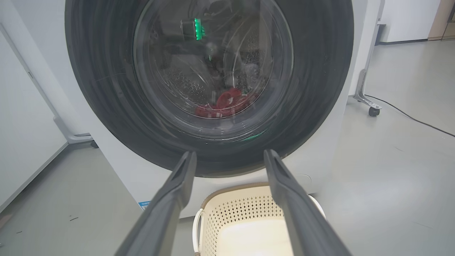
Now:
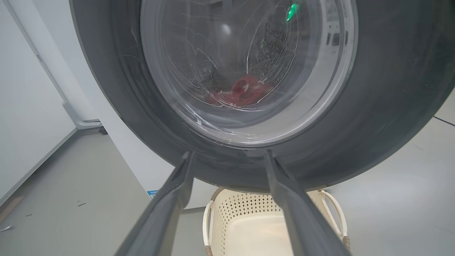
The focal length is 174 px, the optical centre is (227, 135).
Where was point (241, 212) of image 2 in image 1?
[232, 219]
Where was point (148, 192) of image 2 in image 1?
[140, 204]
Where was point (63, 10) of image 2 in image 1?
[54, 35]
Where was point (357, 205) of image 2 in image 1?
[344, 206]
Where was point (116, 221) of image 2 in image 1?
[107, 234]
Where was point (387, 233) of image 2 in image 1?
[374, 232]
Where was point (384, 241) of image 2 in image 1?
[371, 240]
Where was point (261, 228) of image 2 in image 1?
[251, 234]
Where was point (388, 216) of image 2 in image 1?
[375, 215]
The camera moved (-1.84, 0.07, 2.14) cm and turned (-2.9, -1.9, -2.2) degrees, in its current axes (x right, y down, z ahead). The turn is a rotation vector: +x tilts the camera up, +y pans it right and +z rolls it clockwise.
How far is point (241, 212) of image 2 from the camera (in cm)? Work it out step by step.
Match in image 1: (232, 219)
Lens distortion: small
With the camera's turn undone = (232, 219) rotated by (2.9, 1.9, 2.2) degrees = (235, 209)
Parallax in x = 235 - 241 = -6 px, too small to triangulate
Depth by eye: about 46.7 cm
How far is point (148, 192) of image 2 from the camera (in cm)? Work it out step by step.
Match in image 1: (140, 204)
Lens distortion: small
With the camera's turn undone = (140, 204) rotated by (2.9, 1.9, 2.2) degrees = (146, 190)
Parallax in x = 146 - 148 = -2 px, too small to triangulate
Depth by eye: about 45.7 cm
